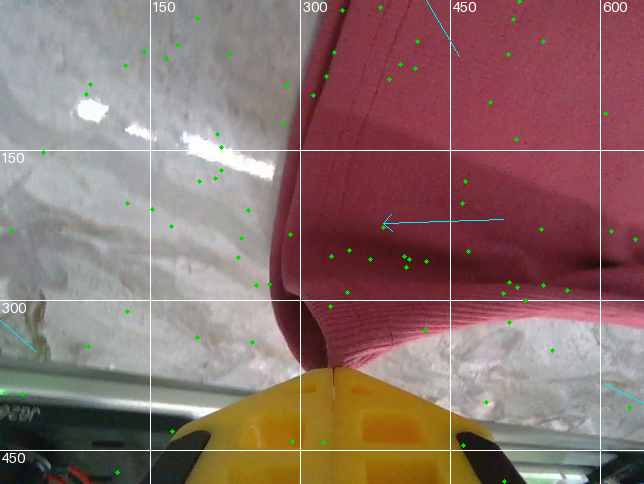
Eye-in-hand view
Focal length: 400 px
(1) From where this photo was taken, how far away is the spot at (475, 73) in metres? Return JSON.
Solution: {"value_m": 0.124}
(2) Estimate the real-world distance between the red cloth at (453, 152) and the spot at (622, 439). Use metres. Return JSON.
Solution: {"value_m": 0.380}
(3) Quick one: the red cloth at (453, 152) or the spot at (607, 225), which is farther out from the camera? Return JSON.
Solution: {"value": "spot at (607, 225)"}
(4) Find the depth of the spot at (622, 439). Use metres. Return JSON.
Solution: {"value_m": 0.358}
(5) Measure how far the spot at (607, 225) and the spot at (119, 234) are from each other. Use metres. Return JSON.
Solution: {"value_m": 0.197}
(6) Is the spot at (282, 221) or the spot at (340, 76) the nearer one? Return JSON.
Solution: {"value": "spot at (340, 76)"}
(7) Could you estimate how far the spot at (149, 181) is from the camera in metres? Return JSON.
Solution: {"value_m": 0.128}
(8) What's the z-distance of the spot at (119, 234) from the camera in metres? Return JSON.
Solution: {"value_m": 0.139}
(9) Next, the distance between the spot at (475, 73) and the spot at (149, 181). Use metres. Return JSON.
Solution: {"value_m": 0.110}
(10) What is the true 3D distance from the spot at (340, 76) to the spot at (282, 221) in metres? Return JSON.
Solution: {"value_m": 0.053}
